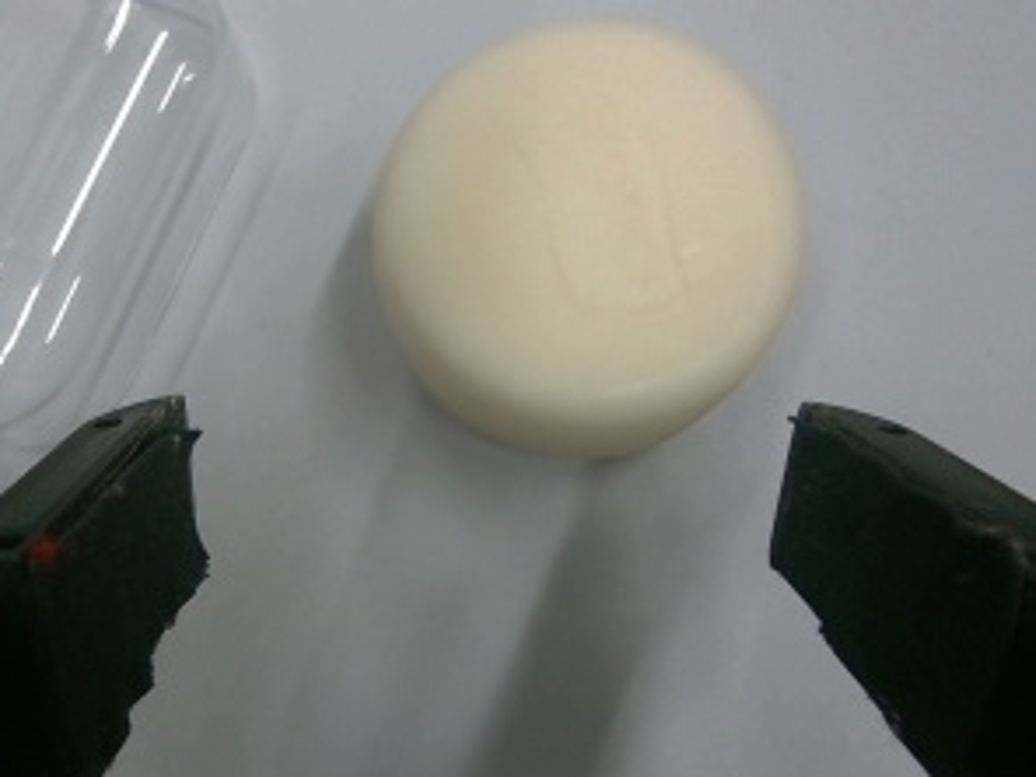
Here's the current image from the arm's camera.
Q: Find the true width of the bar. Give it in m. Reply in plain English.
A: It measures about 0.064 metres.
